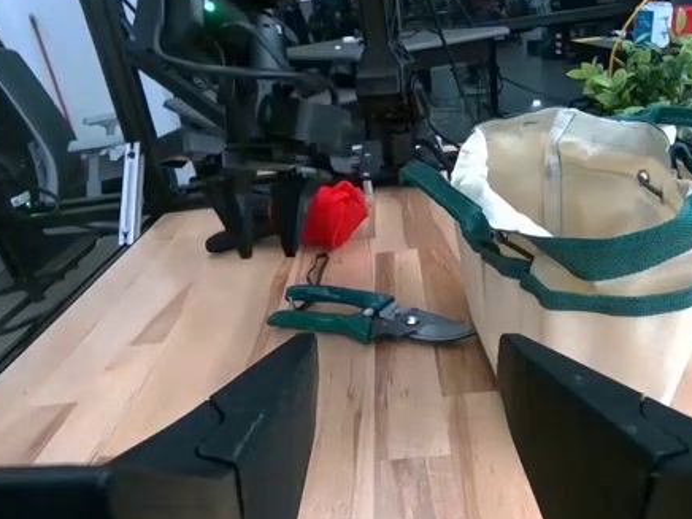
The depth at the spot at pixel (551, 280) is 0.242 m.
The depth at the spot at pixel (562, 476) is 0.078 m.
The depth at the spot at pixel (5, 345) is 0.483 m.
The depth at the spot at pixel (118, 248) is 0.689 m.
The depth at the spot at pixel (45, 108) is 2.300 m.
The depth at the spot at pixel (226, 451) is 0.061 m.
